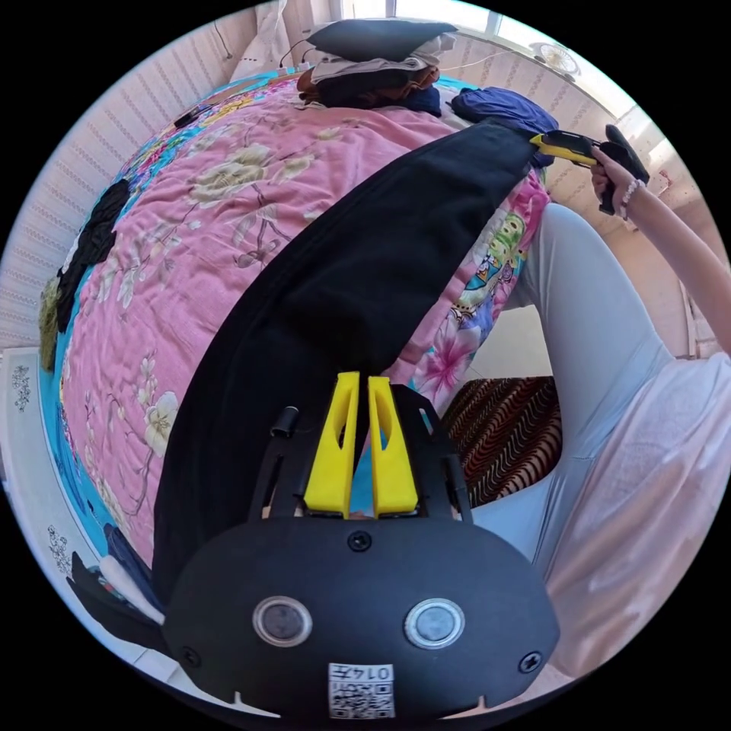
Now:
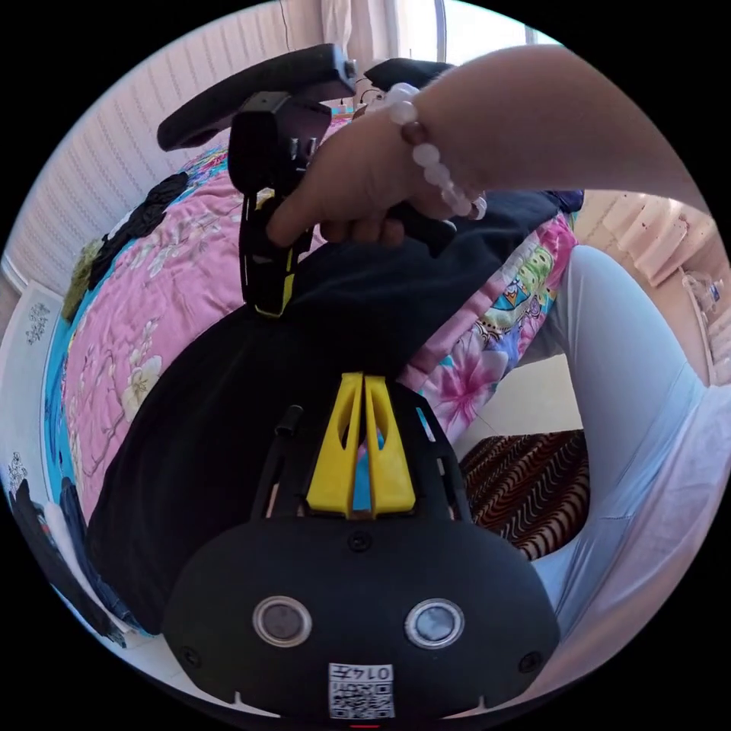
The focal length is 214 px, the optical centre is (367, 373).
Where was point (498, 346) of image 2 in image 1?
[471, 323]
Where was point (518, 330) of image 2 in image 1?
[491, 299]
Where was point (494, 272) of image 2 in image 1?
[466, 253]
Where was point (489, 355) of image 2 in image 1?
[463, 333]
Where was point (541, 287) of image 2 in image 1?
[513, 251]
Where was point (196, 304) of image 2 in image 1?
[189, 333]
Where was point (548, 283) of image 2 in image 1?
[520, 245]
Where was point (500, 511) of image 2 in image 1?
[488, 450]
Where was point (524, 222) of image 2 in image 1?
[495, 188]
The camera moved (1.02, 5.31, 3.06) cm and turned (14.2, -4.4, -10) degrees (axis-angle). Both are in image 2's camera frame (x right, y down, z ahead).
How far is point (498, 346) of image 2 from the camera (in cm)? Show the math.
In image 1: (471, 323)
Lens distortion: too large to triangulate
Depth by eye ≈ 21.1 cm
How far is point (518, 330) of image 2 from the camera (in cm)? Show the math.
In image 1: (491, 299)
Lens distortion: too large to triangulate
Depth by eye ≈ 23.9 cm
